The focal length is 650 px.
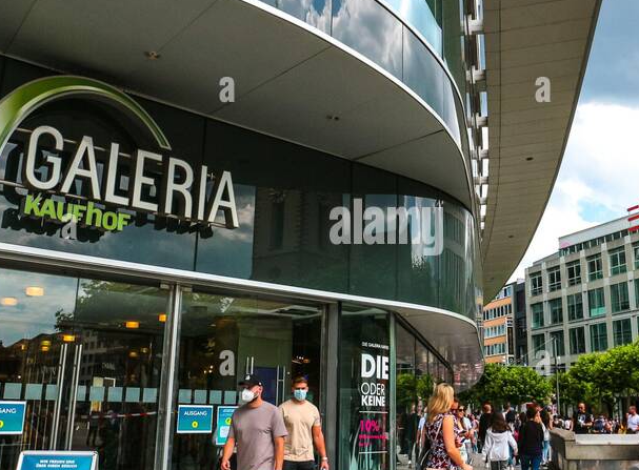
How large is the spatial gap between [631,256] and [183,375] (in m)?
75.1

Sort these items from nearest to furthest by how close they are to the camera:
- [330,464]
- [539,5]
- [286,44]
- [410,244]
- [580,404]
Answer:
[286,44] < [330,464] < [410,244] < [539,5] < [580,404]

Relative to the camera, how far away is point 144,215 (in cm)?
835

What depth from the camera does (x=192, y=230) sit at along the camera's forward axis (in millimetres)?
8690

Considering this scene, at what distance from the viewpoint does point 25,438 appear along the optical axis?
7452 millimetres

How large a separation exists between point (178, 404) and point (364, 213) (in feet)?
13.6

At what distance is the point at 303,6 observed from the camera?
774 centimetres

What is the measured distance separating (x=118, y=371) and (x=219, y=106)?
3691mm

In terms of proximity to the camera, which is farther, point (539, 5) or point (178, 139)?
point (539, 5)

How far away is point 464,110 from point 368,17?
194 inches

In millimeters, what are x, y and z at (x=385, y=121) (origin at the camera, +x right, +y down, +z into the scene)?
(985, -1615, 9464)

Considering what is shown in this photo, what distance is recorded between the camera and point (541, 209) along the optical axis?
28.1 metres

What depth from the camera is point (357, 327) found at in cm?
1021

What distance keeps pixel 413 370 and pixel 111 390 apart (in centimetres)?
1109

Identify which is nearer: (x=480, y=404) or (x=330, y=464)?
(x=330, y=464)

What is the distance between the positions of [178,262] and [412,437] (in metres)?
11.6

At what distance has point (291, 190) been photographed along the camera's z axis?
9.84m

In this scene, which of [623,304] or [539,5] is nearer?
[539,5]

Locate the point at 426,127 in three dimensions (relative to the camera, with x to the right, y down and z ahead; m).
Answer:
(1.62, -1.57, 9.68)

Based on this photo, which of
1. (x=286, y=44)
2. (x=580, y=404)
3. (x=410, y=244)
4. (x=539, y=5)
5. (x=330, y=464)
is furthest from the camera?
(x=580, y=404)

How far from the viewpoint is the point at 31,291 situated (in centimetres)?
777

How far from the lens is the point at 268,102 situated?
29.7ft

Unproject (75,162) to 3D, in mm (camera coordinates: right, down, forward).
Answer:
(-2747, -806, 7877)
